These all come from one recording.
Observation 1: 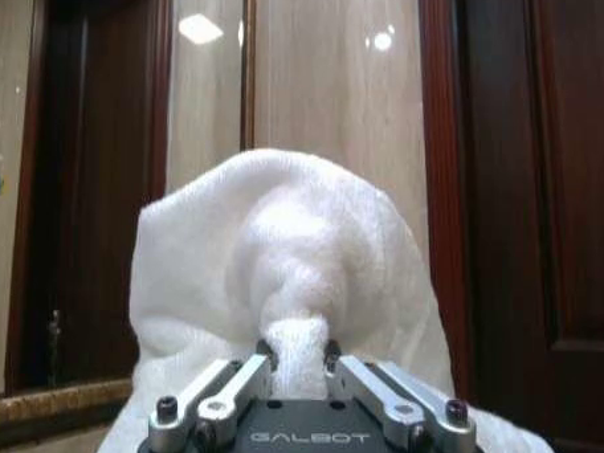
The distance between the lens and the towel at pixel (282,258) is one hundred ninety-five millimetres.
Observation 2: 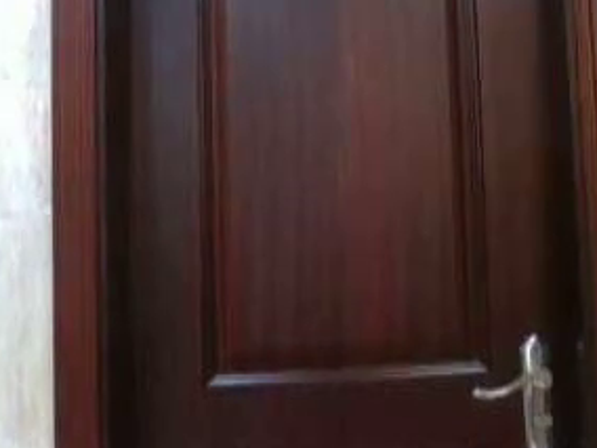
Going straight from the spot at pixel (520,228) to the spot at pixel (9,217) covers seven hundred forty-five millimetres.
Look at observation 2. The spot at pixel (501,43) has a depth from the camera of one thousand forty-one millimetres.
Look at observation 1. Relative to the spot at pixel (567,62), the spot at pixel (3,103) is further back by seven hundred twenty-one millimetres.
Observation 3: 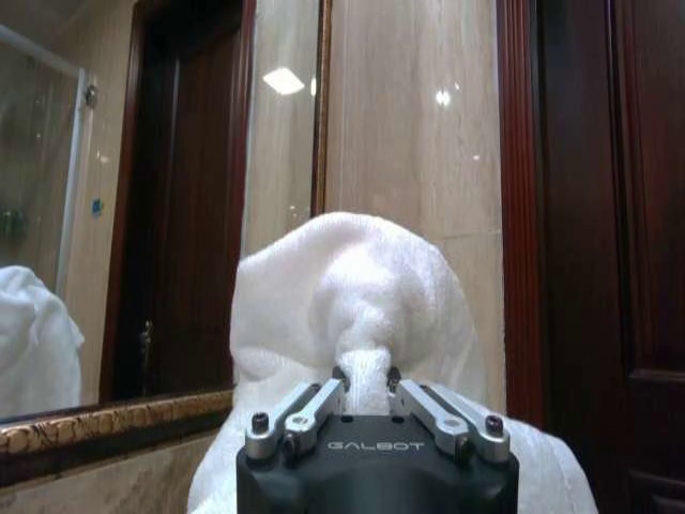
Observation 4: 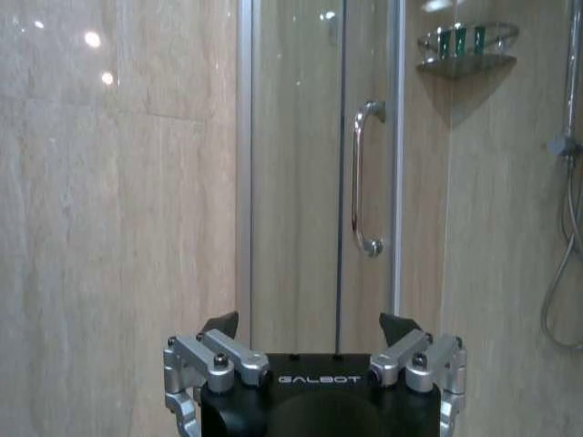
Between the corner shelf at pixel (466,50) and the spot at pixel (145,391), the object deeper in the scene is the corner shelf at pixel (466,50).
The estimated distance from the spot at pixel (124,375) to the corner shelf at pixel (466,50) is one thousand two hundred twenty-five millimetres.
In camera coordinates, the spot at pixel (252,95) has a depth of seven hundred thirteen millimetres.
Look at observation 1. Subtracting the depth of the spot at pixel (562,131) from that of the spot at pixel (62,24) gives six hundred eighty-five millimetres.
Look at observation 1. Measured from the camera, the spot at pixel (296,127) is nine hundred seventy-one millimetres away.
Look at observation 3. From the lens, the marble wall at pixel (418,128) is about eight hundred nine millimetres away.
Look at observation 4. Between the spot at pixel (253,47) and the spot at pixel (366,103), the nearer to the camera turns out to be the spot at pixel (366,103).
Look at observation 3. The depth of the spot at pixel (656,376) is six hundred seven millimetres.
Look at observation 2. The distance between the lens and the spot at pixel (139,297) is one thousand fifty-eight millimetres.
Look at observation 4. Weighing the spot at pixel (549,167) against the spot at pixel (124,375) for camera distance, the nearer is the spot at pixel (124,375).
